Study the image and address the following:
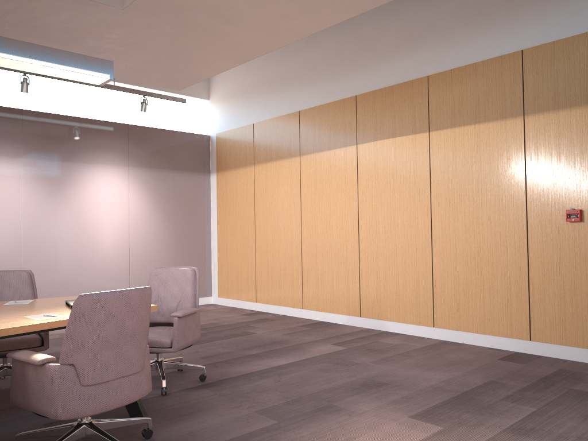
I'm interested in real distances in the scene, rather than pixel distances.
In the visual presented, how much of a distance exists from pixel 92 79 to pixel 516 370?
424cm

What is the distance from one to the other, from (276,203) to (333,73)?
6.96 feet

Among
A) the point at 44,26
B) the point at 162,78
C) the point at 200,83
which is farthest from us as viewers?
the point at 200,83

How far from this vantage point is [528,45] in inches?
200

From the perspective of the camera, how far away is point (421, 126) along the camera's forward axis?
5.97m

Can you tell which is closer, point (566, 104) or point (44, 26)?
point (44, 26)

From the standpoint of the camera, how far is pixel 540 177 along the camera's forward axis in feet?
16.3

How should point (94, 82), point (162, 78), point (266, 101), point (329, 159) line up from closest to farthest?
1. point (94, 82)
2. point (162, 78)
3. point (329, 159)
4. point (266, 101)

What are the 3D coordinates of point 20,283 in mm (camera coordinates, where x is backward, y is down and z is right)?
(-4457, 550, -2395)

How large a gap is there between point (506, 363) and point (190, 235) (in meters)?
5.75

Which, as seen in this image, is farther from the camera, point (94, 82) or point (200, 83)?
point (200, 83)

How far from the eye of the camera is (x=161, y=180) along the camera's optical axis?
8547 millimetres

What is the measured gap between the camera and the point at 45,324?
2901 mm

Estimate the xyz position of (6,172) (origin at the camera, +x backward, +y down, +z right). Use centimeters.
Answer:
(-696, -66, -394)

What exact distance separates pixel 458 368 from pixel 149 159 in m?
5.94

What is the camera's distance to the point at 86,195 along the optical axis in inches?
303

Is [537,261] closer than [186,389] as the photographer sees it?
No

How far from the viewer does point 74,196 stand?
24.9ft

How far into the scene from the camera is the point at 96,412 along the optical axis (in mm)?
2601

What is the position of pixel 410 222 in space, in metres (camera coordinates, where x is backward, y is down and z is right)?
(-6.07, 0.02, 1.39)

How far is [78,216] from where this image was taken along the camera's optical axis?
24.9 ft

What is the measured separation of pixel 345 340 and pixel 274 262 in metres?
2.37

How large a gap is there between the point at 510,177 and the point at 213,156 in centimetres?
542
